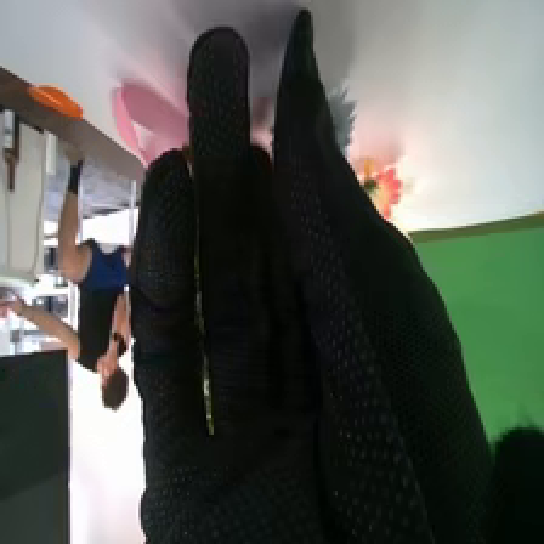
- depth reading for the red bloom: 183 millimetres
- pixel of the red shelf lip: No red shelf lip in this image
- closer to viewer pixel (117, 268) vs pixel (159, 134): Pixel (159, 134)
